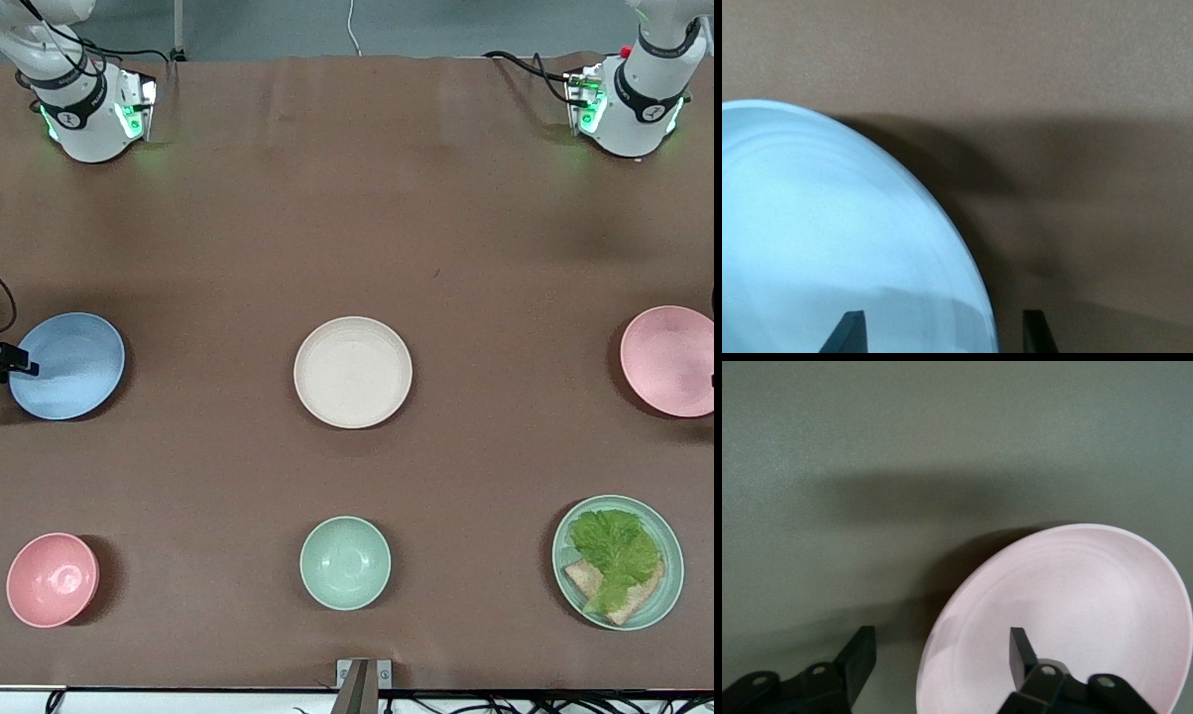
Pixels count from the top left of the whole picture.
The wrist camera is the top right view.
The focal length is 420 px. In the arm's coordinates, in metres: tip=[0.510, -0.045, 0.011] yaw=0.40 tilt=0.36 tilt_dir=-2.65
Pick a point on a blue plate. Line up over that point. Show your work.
Blue plate: pixel (806, 262)
Going straight down, the gripper lands at: (956, 313)
Offset right in the picture ~ -0.079 m
Offset up in the picture ~ 0.014 m
Picture right, in the arm's axes = (cos(yaw), sin(yaw)) = (cos(0.40), sin(0.40)) = (0.921, 0.389)
Picture up, in the arm's axes = (-sin(yaw), cos(yaw)) = (-0.389, 0.921)
Move = offset right * picture right + offset up * picture up = -0.079 * (0.921, 0.389) + 0.014 * (-0.389, 0.921) = (-0.078, -0.018) m
New position = tip + move = (0.510, -0.045) + (-0.078, -0.018) = (0.432, -0.063) m
Length of the move = sqrt((-0.078)**2 + (-0.018)**2) = 0.080 m
Lined up before moving (within 0.02 m)? 0.080 >= 0.02, so no
